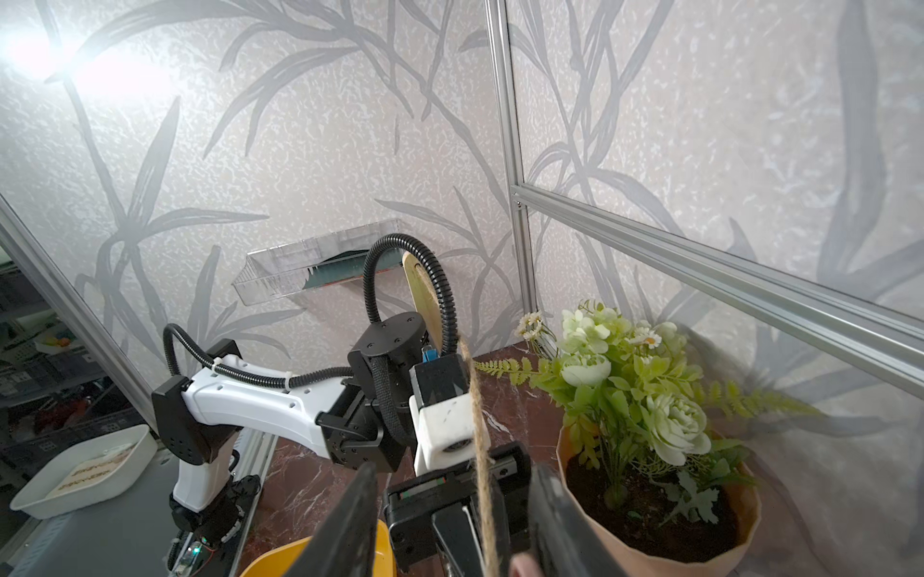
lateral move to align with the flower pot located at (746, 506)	Right 12 inches
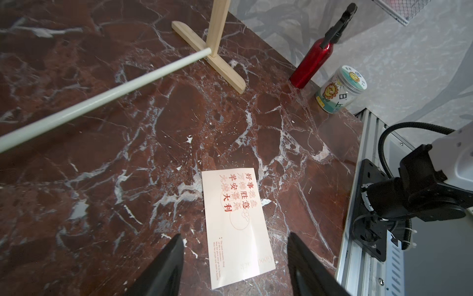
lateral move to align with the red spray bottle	Right 8 inches
